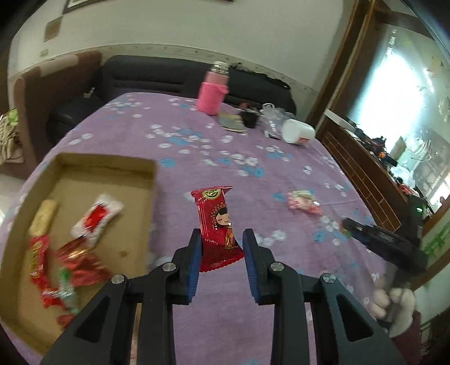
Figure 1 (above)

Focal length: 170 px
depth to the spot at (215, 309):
16.4 centimetres
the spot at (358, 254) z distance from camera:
28.7 centimetres
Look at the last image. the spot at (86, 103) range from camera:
89.1 centimetres
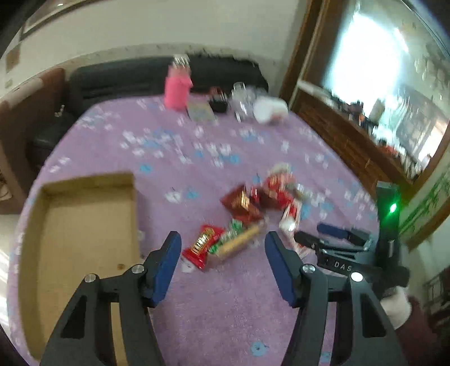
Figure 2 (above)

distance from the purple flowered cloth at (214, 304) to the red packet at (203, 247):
7.9 centimetres
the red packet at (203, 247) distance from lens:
22.0 centimetres
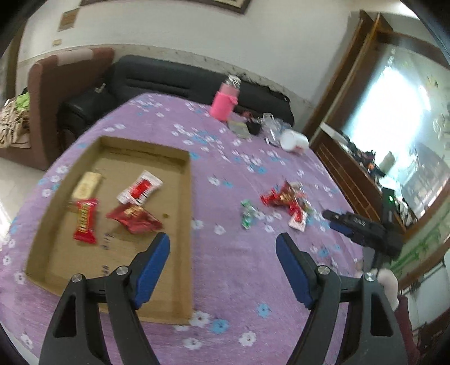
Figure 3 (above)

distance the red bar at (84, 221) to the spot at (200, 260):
17.1 centimetres
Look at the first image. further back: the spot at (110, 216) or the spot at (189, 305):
the spot at (110, 216)
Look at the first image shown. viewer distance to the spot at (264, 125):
57.4 centimetres
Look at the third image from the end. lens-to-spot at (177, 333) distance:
13.1 centimetres
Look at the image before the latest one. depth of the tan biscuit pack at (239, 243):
22.2 centimetres
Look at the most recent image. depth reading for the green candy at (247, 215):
33.1 centimetres
